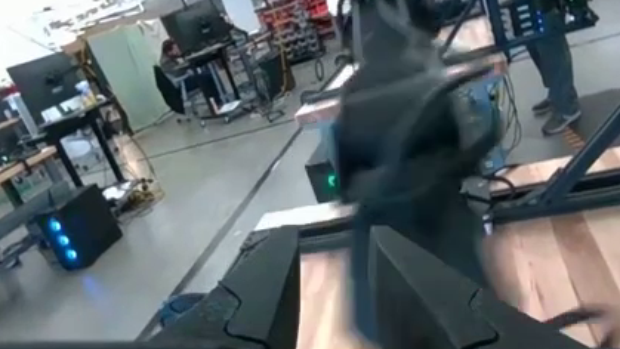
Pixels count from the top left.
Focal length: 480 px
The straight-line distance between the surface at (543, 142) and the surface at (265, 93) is 374.0 centimetres.
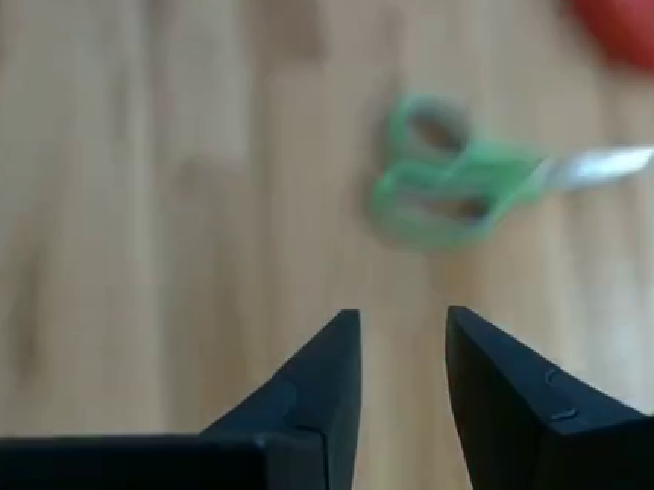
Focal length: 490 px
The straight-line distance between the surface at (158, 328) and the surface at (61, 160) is 8.4 centimetres.
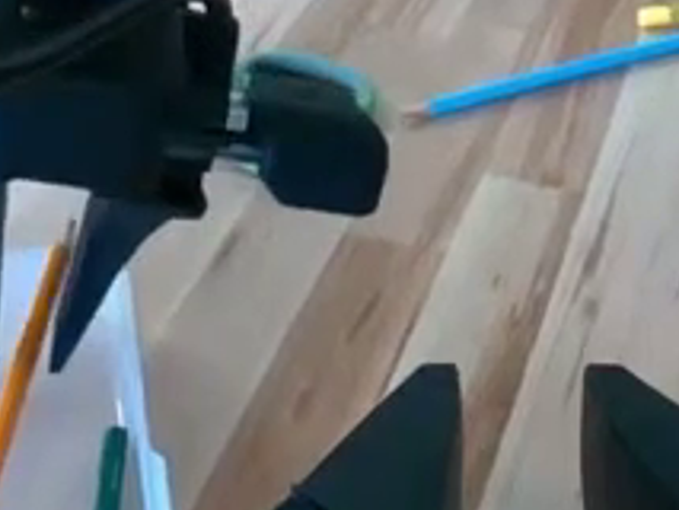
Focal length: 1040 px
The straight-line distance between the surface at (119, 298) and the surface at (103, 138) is 13.5 centimetres.
